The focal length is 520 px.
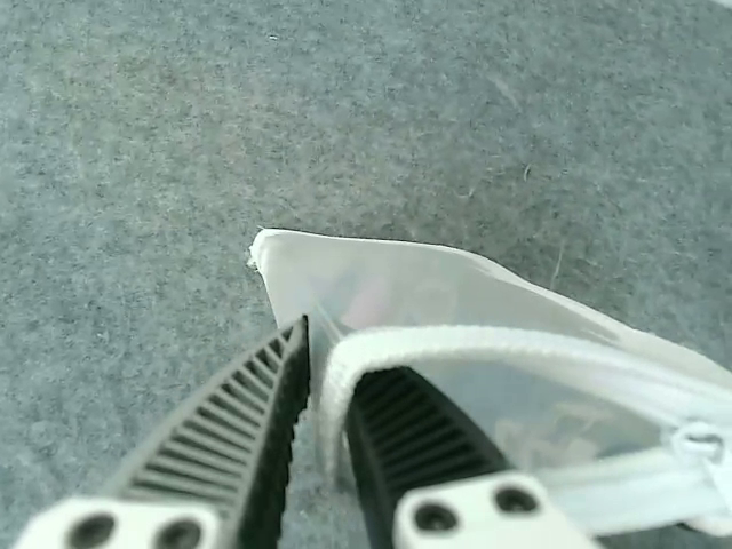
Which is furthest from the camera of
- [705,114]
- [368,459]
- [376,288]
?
[705,114]

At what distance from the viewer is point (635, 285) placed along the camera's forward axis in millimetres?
336

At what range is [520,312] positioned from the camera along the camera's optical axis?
29.0cm

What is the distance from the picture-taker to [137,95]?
1.072 ft

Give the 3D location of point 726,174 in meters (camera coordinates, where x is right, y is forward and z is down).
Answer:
(0.251, 0.359, -0.074)

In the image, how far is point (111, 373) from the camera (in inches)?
11.43

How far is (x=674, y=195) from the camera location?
0.352 meters

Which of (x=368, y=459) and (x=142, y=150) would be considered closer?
(x=368, y=459)

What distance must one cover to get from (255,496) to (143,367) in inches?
9.24

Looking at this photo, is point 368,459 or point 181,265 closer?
point 368,459

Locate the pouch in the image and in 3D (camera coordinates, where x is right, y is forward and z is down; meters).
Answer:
(456, 292), at (0.051, 0.288, 0.006)

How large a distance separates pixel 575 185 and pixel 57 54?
34.6 cm

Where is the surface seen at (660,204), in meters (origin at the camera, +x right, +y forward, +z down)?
(0.199, 0.350, -0.052)

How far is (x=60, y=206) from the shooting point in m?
0.306

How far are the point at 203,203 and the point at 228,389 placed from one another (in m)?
0.232

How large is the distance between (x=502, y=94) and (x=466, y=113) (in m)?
0.031

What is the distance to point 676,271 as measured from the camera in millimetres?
341

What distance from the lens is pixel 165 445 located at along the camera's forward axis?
8.9cm
